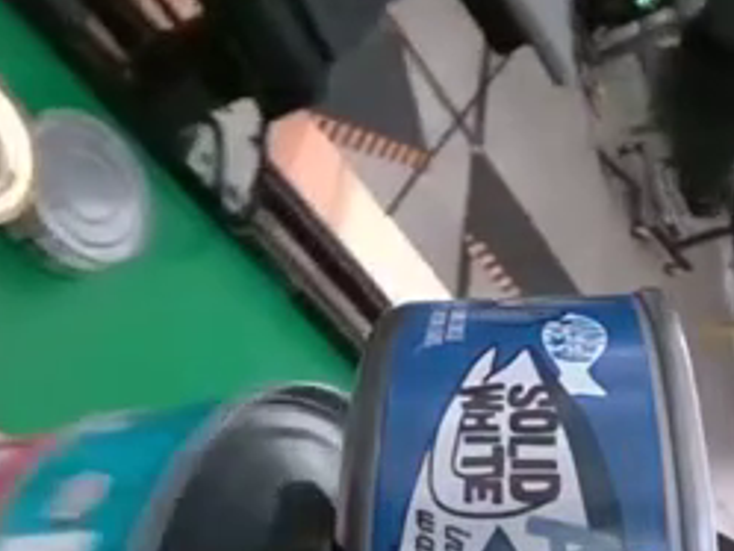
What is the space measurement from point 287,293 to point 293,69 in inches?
8.06

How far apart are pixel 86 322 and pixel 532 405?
490 millimetres

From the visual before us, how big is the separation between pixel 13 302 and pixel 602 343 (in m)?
0.464

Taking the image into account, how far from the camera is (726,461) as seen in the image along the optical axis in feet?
16.599

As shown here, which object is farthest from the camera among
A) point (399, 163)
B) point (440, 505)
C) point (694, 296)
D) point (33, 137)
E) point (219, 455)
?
point (694, 296)

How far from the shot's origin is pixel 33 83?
546mm

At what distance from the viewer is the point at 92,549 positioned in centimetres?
11.5

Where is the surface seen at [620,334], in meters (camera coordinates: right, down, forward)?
(0.026, 0.006, 0.099)

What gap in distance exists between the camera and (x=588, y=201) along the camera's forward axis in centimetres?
461.2

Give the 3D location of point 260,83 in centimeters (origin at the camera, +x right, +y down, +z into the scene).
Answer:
(-6.1, -11.0, 57.3)

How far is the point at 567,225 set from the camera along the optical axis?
13.926 ft

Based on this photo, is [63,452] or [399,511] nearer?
[399,511]

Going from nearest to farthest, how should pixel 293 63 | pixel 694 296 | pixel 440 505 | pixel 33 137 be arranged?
pixel 440 505 < pixel 33 137 < pixel 293 63 < pixel 694 296

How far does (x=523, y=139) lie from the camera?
4070 mm

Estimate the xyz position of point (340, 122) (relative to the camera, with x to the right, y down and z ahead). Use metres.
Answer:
(-0.072, -0.425, 2.764)

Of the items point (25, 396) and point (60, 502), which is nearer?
point (60, 502)

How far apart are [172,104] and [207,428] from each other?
502mm

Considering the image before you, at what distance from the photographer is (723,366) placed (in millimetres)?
5348

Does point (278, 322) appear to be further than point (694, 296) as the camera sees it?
No

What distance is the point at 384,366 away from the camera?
0.100 m

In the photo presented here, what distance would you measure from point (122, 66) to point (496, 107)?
11.225 feet

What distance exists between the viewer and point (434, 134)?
10.835ft

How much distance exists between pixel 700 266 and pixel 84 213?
5377mm
